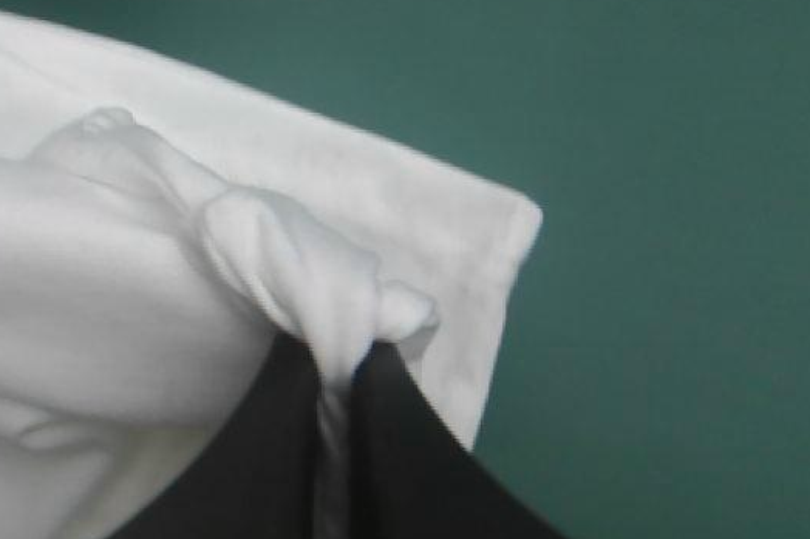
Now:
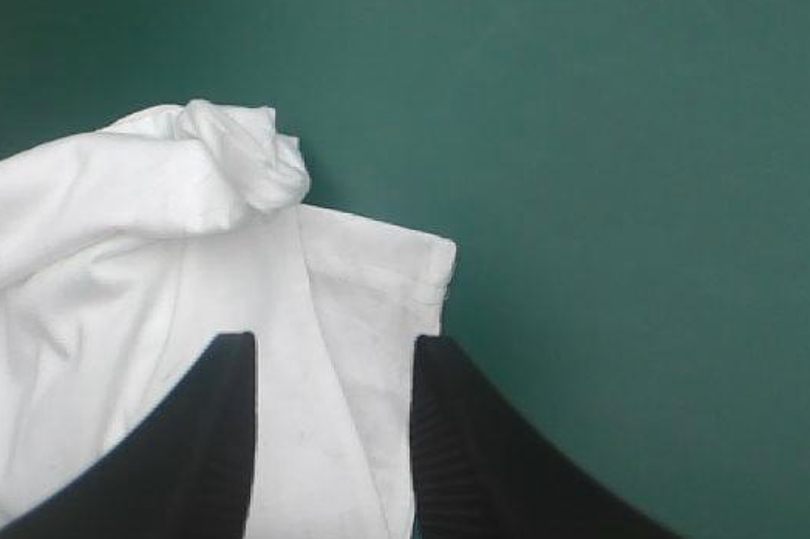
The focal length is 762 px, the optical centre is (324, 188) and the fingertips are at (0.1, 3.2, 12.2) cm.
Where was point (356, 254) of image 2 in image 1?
[410, 205]
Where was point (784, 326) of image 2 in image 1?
out of view
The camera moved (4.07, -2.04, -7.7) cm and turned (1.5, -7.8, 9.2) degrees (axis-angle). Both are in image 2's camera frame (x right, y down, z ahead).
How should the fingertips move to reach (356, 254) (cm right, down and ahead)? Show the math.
Same point in image 1: (410, 205)
Lens distortion: small
With the camera's turn undone = (410, 205) rotated by (-1.5, 7.8, -9.2) degrees = (520, 203)
Disparity in x = 520 - 356 = 164 px
Pixels from centre = 520 - 324 = 196 px
Depth = (focal length * move right - pixels from centre * move ahead) / disparity = (762 * 4.07 - 196 * (-7.7)) / 164 = (3101.34 - (-1509.2)) / 164 = 4610.54 / 164 = 28.1 cm
Right of the camera = (x - centre x) * depth / focal length = (356 - 324) * 28.1 / 762 = 1.2 cm
Down from the camera = (y - centre y) * depth / focal length = (254 - 188) * 28.1 / 762 = 2.4 cm
Offset = (right, down, depth) - fingertips = (1.2, 2.4, 28.1) - (0.1, 3.2, 12.2) = (1.1, -0.8, 15.9) cm
Between the fingers? no
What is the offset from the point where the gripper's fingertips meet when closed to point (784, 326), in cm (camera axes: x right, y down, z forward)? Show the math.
Same point in image 1: out of view, so can't triangulate
Estimated depth ~ 25.8 cm
Right of the camera ~ 15.4 cm
Down from the camera ~ 4.6 cm
Offset = (right, down, depth) - fingertips = (15.4, 4.6, 25.8) - (0.1, 3.2, 12.2) = (15.3, 1.4, 13.6) cm
Between the fingers? no
